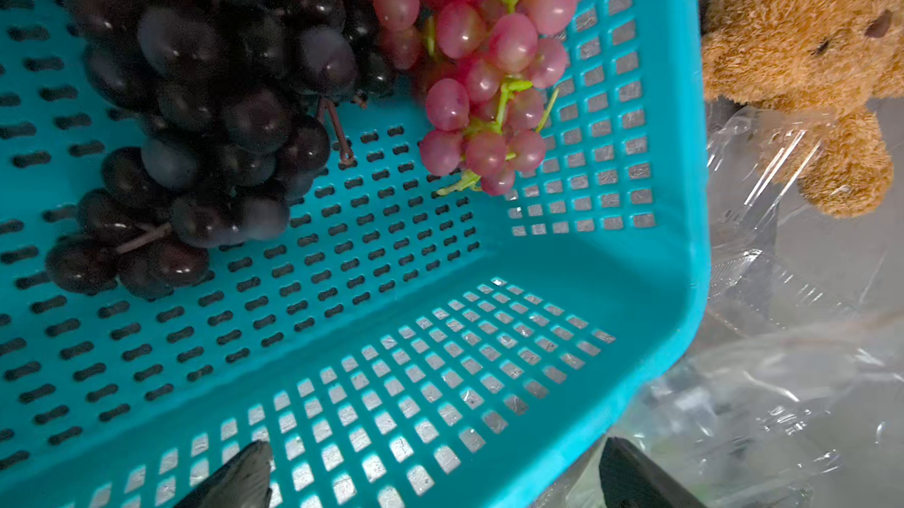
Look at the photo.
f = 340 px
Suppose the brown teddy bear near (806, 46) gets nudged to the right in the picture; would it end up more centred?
no
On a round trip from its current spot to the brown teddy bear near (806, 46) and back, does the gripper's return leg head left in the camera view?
yes
